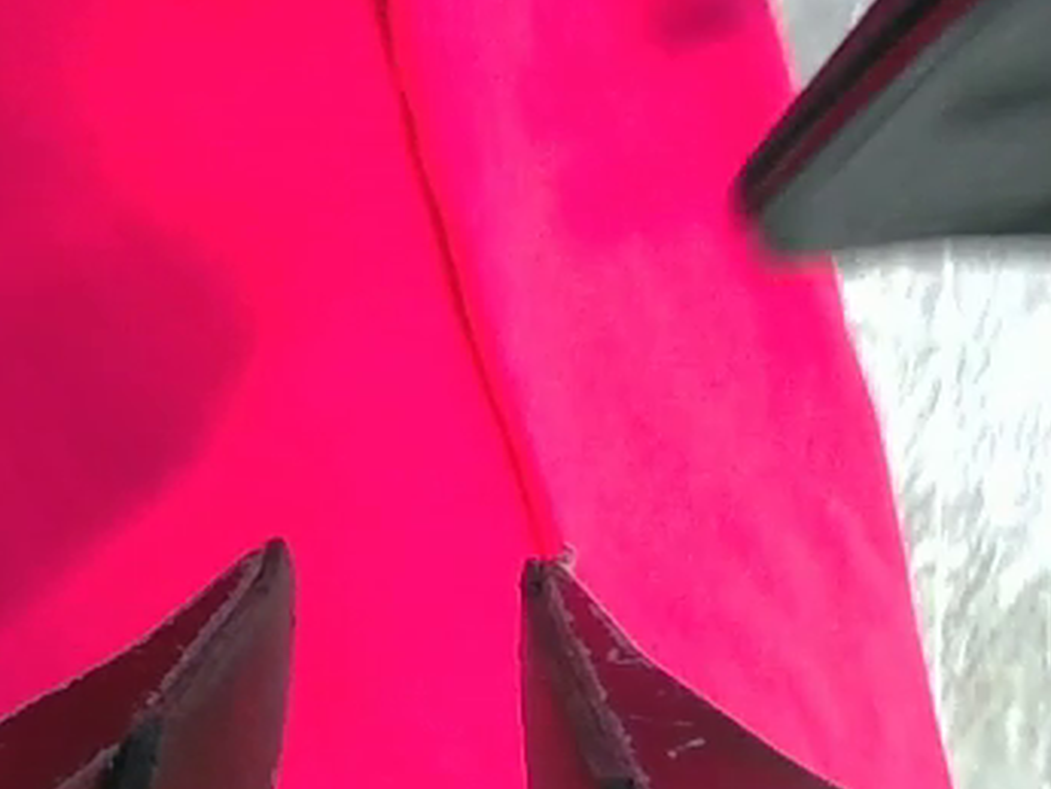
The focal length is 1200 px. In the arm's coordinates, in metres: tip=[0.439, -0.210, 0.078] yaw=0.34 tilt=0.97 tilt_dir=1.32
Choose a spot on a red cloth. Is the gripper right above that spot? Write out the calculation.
Red cloth: at (166, 135)
Where the gripper would land: (200, 516)
Gap right in the image ≈ -0.006 m
Gap up in the image ≈ 0.059 m
Image right, in the arm's axes = (cos(yaw), sin(yaw)) = (cos(0.34), sin(0.34)) = (0.943, 0.333)
Image up, in the arm's axes = (-sin(yaw), cos(yaw)) = (-0.333, 0.943)
Move = gap right × image right + gap up × image up = -0.006 × (0.943, 0.333) + 0.059 × (-0.333, 0.943) = (-0.025, 0.054) m
Goal = tip + move = (0.439, -0.210) + (-0.025, 0.054) = (0.414, -0.156) m
Length of the move = √((-0.025)² + 0.054²) = 0.060 m
Lined up (within 0.02 m)? 0.060 ≥ 0.02, so no
